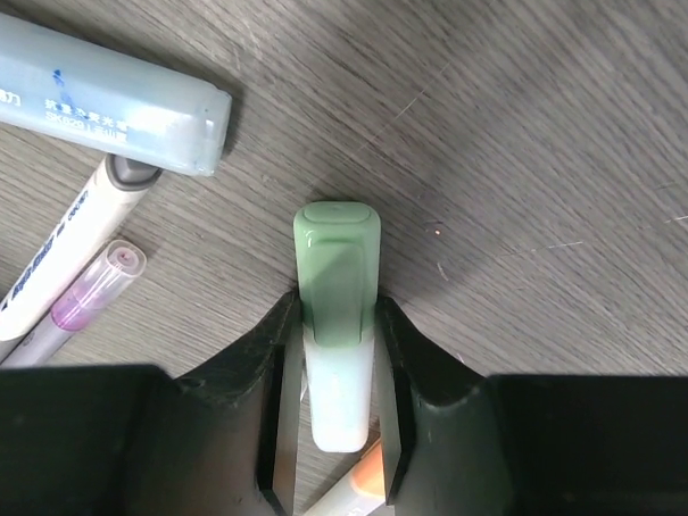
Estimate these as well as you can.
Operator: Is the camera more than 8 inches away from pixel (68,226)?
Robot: No.
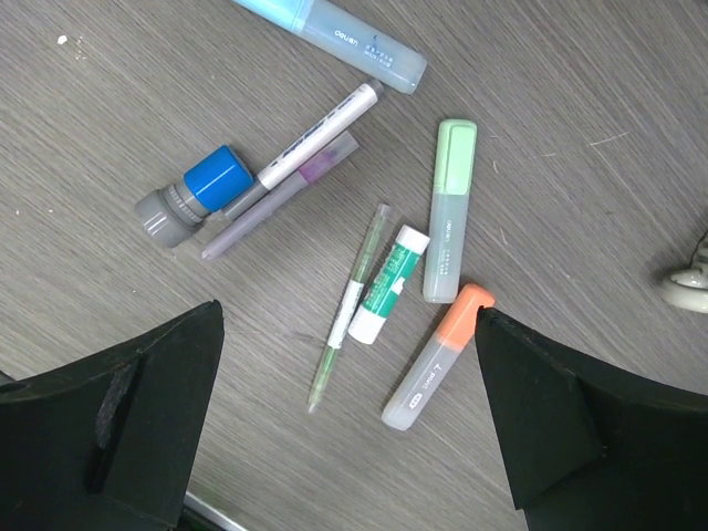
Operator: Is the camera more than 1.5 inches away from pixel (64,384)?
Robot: Yes.
